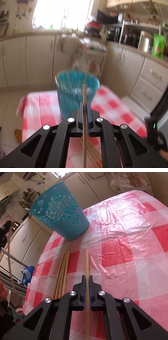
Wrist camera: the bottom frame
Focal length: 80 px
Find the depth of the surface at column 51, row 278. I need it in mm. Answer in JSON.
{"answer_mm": 195}

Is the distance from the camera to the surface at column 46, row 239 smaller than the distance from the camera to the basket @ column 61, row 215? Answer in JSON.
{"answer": false}

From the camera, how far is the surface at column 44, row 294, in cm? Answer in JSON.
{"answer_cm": 17.9}

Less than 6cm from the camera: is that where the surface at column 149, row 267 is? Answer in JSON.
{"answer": false}

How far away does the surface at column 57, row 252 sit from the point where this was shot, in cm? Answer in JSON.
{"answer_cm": 25.2}

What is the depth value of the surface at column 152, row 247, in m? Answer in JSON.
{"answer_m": 0.088}

